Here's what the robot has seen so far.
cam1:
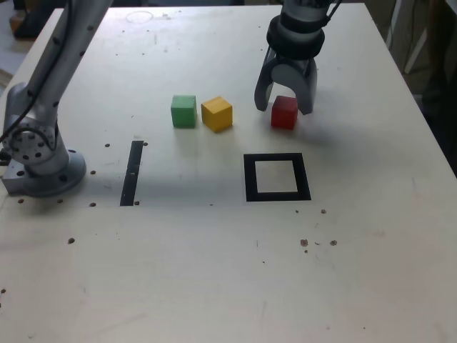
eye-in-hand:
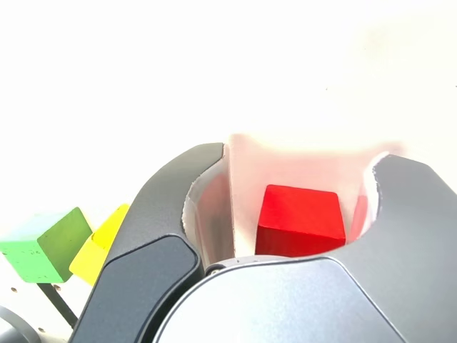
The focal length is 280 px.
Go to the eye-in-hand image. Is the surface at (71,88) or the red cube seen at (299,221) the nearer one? the red cube seen at (299,221)
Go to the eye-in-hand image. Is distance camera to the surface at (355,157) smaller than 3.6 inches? no
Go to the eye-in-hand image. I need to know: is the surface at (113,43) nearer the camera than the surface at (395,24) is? no
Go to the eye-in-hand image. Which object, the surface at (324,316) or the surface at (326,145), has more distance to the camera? the surface at (326,145)
